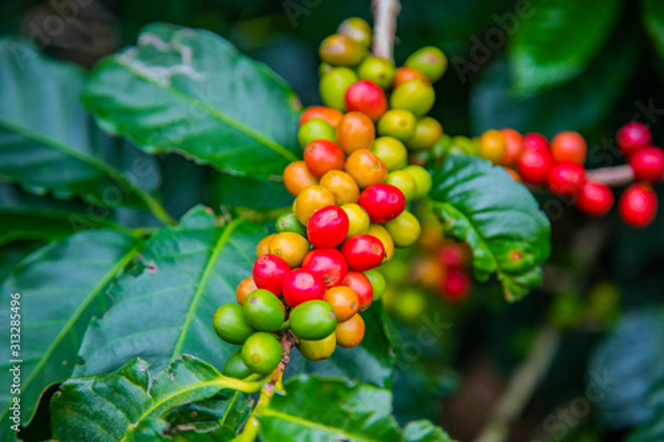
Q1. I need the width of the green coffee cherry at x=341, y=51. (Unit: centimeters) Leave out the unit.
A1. 1.2

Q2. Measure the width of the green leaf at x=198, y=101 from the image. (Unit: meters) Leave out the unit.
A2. 0.049

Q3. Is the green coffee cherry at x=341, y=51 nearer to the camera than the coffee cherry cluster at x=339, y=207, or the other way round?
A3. coffee cherry cluster

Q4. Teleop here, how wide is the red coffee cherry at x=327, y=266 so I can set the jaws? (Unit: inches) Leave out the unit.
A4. 0.5

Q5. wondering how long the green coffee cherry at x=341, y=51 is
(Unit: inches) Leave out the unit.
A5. 0.7

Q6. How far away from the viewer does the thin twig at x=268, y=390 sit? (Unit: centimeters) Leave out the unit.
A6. 24.2

